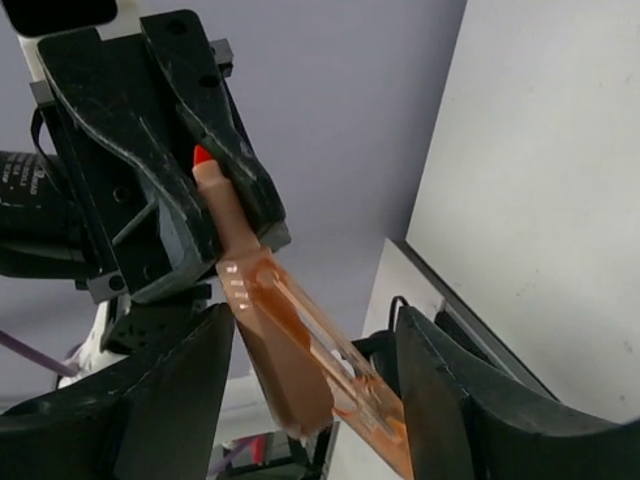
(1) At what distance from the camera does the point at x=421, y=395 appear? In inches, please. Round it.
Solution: 4 inches
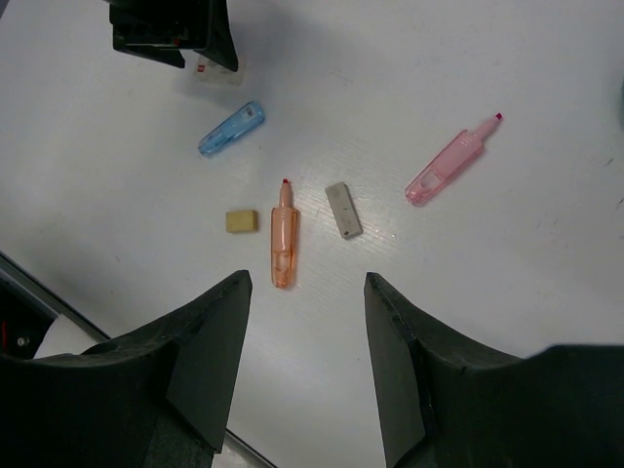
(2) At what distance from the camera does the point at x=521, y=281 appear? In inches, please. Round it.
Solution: 13 inches
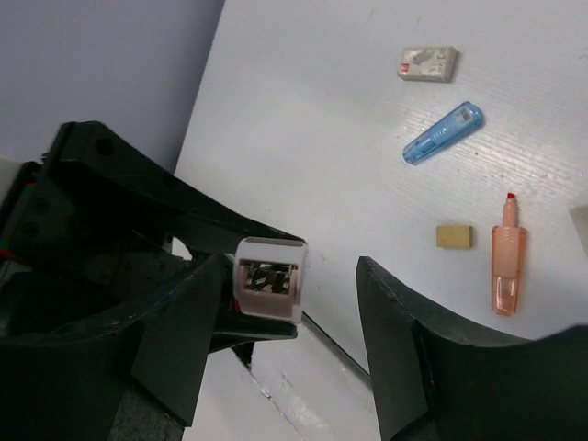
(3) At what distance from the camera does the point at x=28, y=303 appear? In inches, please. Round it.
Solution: 5 inches
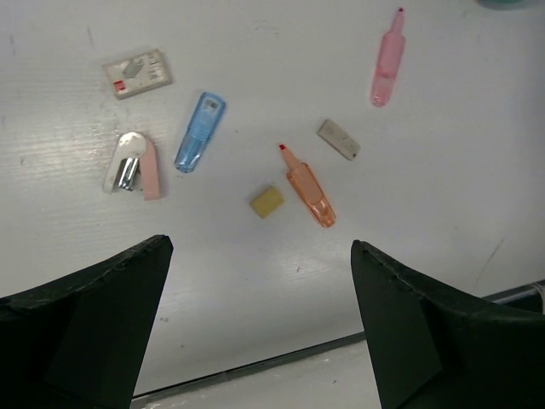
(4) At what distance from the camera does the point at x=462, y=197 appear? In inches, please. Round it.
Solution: 18 inches
